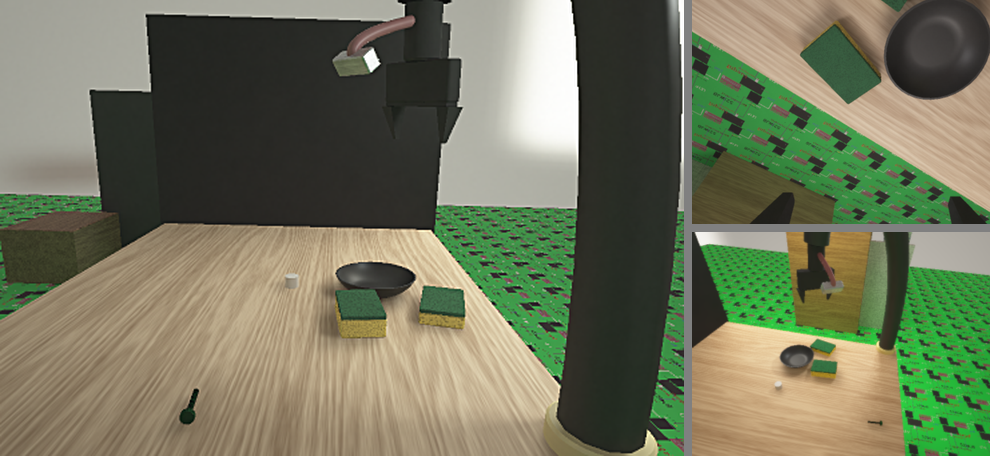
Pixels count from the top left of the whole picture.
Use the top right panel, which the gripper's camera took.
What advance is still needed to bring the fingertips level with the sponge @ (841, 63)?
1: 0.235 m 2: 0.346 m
1
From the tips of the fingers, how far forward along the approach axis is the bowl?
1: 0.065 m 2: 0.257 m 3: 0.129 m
2
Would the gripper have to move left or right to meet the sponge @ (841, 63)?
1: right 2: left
2
